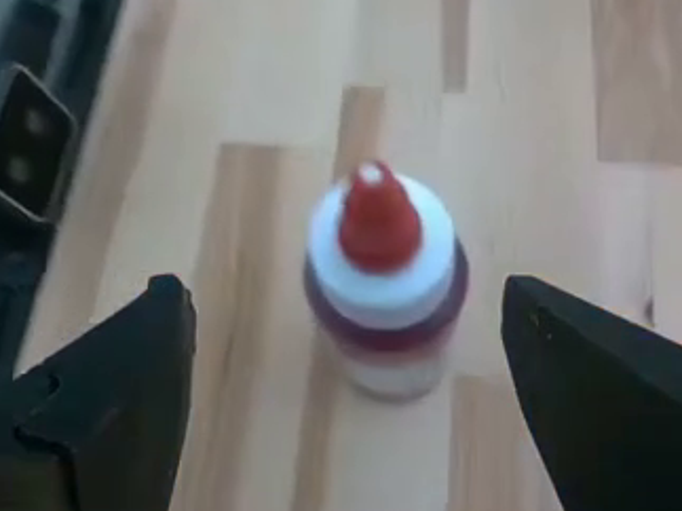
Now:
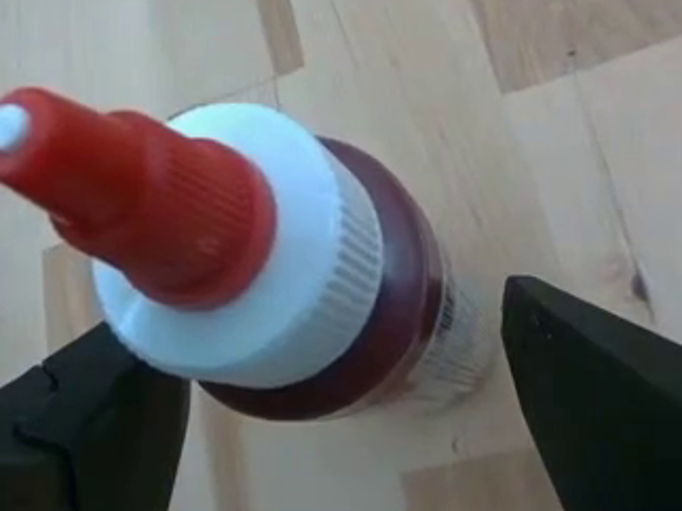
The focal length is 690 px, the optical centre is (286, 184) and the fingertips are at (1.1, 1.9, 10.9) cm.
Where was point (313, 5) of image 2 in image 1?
[484, 57]
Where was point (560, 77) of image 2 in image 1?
[639, 164]
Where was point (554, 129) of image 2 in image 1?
[624, 196]
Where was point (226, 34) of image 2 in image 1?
[413, 47]
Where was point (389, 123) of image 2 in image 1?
[515, 151]
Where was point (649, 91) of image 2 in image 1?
out of view
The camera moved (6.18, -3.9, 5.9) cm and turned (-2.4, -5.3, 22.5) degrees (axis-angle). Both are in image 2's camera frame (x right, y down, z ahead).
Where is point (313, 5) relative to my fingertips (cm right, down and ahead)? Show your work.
Match in image 1: (484, 57)
Lens distortion: small
Without the rotation = (484, 57) rotated by (2.4, 5.3, -22.5) degrees = (483, -58)
Shift in x = 483 − 313 = 170 px
Pixels from centre = 483 − 286 = 197 px
Depth = (focal length × move right − pixels from centre × move ahead) ÷ shift = (690 × 6.18 − 197 × 5.9) ÷ 170 = (4264.2 − 1162.3) ÷ 170 = 3101.9 ÷ 170 = 18.2 cm
Right of the camera = (x − centre x) × depth ÷ focal length = (313 − 286) × 18.2 ÷ 690 = 0.7 cm
Down from the camera = (y − centre y) × depth ÷ focal length = (5 − 184) × 18.2 ÷ 690 = -4.7 cm
Offset = (right, down, depth) − fingertips = (0.7, -4.7, 18.2) − (1.1, 1.9, 10.9) = (-0.4, -6.6, 7.3) cm
If I closed now, would that point be between the fingertips? no
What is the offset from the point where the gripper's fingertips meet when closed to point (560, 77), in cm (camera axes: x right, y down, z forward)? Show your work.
Match in image 1: (639, 164)
Lens distortion: small
Without the rotation = (639, 164) rotated by (2.4, 5.3, -22.5) degrees = (682, -21)
Shift in x = 682 − 560 = 122 px
Pixels from centre = 682 − 286 = 396 px
Depth = (focal length × move right − pixels from centre × move ahead) ÷ shift = (690 × 6.18 − 396 × 5.9) ÷ 122 = (4264.2 − 2336.4) ÷ 122 = 1927.8 ÷ 122 = 15.8 cm
Right of the camera = (x − centre x) × depth ÷ focal length = (560 − 286) × 15.8 ÷ 690 = 6.3 cm
Down from the camera = (y − centre y) × depth ÷ focal length = (77 − 184) × 15.8 ÷ 690 = -2.5 cm
Offset = (right, down, depth) − fingertips = (6.3, -2.5, 15.8) − (1.1, 1.9, 10.9) = (5.2, -4.4, 4.9) cm
If I closed now, would that point be between the fingertips? no
